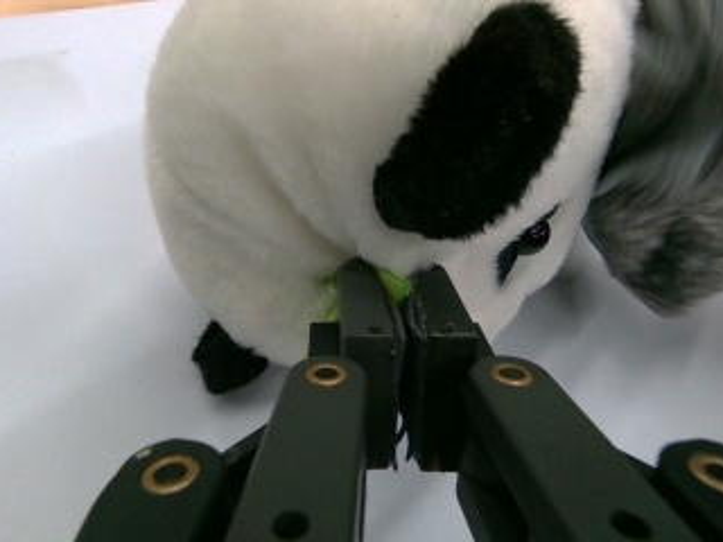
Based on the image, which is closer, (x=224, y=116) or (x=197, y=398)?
(x=224, y=116)

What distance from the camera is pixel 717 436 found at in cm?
20.2

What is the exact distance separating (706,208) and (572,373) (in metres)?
0.077

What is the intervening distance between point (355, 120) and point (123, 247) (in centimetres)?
11.4

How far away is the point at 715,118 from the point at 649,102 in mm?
19

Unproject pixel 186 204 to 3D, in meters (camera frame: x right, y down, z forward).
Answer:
(-0.037, -0.014, 0.101)

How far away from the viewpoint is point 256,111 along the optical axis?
0.106 meters

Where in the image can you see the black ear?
(482, 120)

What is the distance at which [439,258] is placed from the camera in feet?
0.331

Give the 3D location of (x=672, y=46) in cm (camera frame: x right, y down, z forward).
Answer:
(9.2, -6.7, 14.8)

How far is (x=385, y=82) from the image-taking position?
10.0 cm

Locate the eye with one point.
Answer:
(536, 235)

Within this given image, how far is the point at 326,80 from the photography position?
10.1 cm

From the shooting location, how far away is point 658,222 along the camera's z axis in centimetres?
17.9

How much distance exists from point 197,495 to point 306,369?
0.025 m

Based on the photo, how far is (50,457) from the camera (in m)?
0.129

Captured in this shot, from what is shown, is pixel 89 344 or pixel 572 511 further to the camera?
pixel 89 344

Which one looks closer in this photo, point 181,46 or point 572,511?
point 572,511

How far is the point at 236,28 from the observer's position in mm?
102
